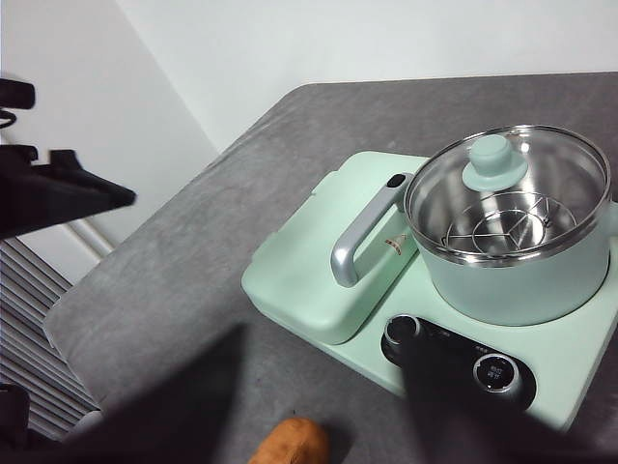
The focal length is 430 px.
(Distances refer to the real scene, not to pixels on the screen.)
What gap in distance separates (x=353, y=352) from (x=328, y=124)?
0.586 metres

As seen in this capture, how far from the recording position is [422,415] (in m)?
0.093

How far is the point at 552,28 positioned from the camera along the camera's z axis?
0.647 metres

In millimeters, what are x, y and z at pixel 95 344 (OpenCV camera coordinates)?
(-352, 181, 696)

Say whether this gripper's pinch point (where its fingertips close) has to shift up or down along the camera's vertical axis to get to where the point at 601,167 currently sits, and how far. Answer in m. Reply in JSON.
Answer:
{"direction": "up", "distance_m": 0.077}

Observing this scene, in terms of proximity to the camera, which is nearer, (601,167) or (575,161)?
(601,167)

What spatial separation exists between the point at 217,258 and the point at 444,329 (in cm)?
43.7

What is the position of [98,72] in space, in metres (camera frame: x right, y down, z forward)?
(-0.702, -0.508, 1.411)

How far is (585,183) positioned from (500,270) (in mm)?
106

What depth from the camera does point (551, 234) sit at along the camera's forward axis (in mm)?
375

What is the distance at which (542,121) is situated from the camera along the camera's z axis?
619mm

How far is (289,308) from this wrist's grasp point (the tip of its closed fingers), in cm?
33.1

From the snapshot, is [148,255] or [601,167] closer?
[601,167]

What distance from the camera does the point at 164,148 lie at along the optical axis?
1628mm

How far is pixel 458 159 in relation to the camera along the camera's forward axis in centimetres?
40.4

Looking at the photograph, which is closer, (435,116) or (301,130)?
(435,116)

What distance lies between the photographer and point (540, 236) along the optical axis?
38.1cm

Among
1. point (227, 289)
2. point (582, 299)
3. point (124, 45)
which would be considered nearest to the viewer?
point (582, 299)

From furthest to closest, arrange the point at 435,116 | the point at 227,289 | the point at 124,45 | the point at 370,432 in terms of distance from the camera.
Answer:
the point at 124,45
the point at 435,116
the point at 227,289
the point at 370,432

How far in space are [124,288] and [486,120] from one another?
0.672 m

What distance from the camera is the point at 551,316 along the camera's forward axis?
1.155 ft

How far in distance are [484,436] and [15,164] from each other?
32.8 centimetres

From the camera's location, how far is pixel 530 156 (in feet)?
1.262

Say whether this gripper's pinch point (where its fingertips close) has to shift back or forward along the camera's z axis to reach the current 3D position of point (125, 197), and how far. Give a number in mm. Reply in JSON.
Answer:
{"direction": "forward", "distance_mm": 218}

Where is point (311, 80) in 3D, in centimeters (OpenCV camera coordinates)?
(-1.3, -37.4, 108.8)

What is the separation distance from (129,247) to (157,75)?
90.3cm

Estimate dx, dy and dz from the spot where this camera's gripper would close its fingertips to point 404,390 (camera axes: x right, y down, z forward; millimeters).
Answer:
(20, 8, -19)
